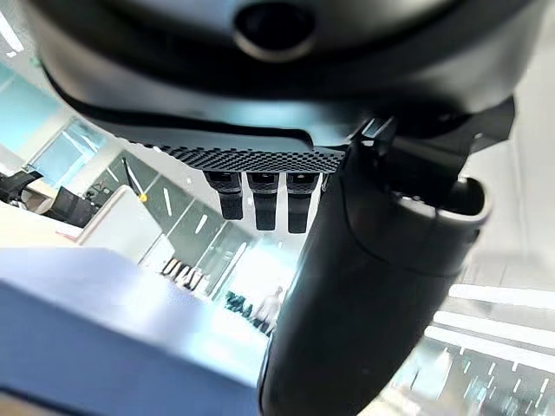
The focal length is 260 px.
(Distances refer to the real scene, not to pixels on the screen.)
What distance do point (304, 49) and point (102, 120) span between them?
1.78 inches

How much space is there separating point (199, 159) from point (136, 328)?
9.1 centimetres

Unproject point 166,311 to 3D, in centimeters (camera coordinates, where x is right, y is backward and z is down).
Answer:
(-8.2, -17.7, 6.3)

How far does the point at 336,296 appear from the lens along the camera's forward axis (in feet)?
0.227

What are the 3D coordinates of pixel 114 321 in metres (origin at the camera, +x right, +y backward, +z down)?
(-0.079, -0.118, 0.046)

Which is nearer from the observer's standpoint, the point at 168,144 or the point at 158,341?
the point at 168,144

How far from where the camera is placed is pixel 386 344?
0.072 m

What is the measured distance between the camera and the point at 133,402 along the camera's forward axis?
0.359 feet

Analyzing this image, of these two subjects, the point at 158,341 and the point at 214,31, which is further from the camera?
the point at 158,341

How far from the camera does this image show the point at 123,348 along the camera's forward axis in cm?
11.3

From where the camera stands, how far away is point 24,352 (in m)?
0.098

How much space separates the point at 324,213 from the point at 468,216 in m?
0.032

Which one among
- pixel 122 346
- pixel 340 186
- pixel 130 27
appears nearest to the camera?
pixel 130 27

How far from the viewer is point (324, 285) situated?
0.231 feet

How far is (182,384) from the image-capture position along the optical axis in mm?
120

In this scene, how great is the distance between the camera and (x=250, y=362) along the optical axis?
166 millimetres

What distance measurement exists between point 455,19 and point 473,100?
0.016 metres
